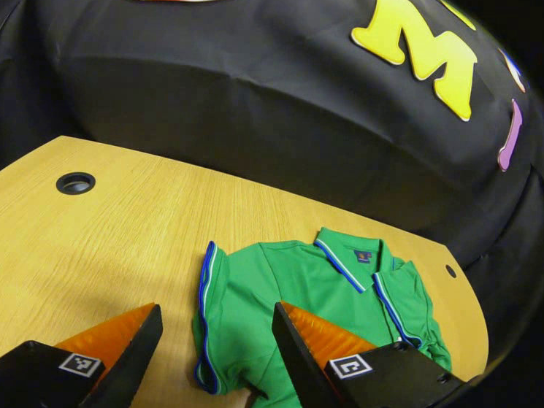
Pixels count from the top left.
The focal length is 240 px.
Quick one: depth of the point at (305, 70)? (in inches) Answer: About 11.5 inches from the camera.
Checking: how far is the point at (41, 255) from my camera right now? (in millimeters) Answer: Its depth is about 117 millimeters.
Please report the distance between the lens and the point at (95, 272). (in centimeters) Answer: 13.8 centimeters or so.
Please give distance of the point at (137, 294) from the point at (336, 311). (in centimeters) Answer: Roughly 19.3 centimeters.
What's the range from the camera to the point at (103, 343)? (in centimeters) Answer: Depth: 6.8 centimeters.
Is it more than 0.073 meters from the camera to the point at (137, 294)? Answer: yes
